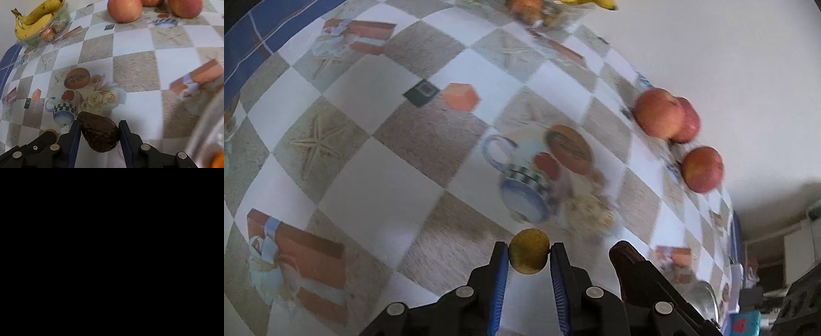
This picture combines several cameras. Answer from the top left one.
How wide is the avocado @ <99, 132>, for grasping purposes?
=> Close to 3.1 centimetres.
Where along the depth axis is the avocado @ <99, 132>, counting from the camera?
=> Somewhere near 10.7 centimetres.
